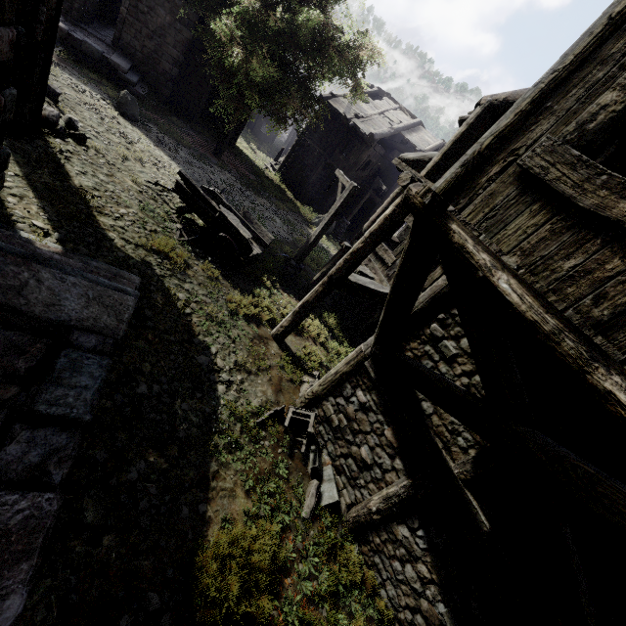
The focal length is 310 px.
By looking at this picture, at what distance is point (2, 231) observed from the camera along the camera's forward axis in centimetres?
505

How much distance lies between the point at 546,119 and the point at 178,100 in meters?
24.1

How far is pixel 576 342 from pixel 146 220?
31.2 feet

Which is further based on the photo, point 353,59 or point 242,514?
point 353,59

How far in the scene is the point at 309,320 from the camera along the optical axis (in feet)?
35.9

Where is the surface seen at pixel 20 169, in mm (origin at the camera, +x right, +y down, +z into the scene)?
(-6376, -3119, 6812)

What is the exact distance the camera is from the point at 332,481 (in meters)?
6.18

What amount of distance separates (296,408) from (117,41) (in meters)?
22.5

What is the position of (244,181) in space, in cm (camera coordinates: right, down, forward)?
(-408, -778, 1850)

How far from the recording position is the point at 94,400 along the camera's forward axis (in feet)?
10.7

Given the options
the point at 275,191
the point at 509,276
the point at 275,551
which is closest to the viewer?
the point at 509,276

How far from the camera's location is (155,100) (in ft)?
61.3

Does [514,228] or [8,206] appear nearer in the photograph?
[514,228]

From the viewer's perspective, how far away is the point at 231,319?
818 centimetres

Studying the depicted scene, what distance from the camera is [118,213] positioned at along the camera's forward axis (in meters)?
8.09

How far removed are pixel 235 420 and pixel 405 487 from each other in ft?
10.6

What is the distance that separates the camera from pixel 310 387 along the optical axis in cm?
743

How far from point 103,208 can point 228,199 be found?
24.1 feet

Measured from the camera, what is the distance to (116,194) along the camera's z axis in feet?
28.6

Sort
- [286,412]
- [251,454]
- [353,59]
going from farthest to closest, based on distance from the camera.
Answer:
[353,59] → [286,412] → [251,454]

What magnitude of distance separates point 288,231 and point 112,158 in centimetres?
890

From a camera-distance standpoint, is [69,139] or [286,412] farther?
[69,139]

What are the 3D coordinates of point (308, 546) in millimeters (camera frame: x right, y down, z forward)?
(-72, 3805, 5105)
